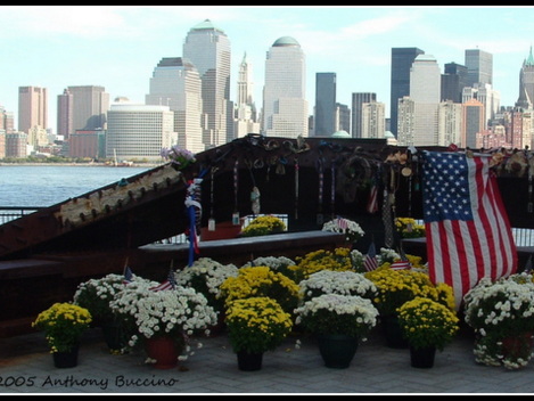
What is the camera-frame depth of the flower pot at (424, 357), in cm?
977.3
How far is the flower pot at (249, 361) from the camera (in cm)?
955.5
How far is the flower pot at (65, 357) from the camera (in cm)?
961.7
